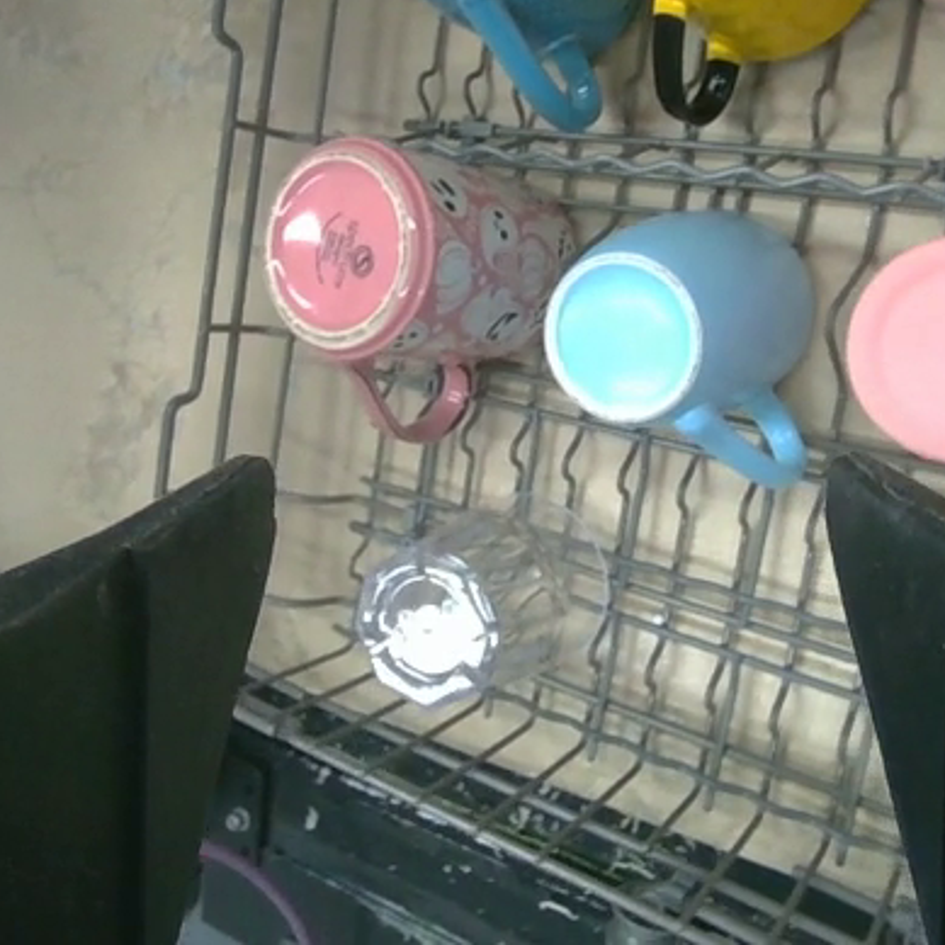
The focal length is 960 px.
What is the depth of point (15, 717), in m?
0.08
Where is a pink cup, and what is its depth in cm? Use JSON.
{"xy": [402, 253], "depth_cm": 34.9}
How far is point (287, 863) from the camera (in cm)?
55.6
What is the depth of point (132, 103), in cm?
61.4
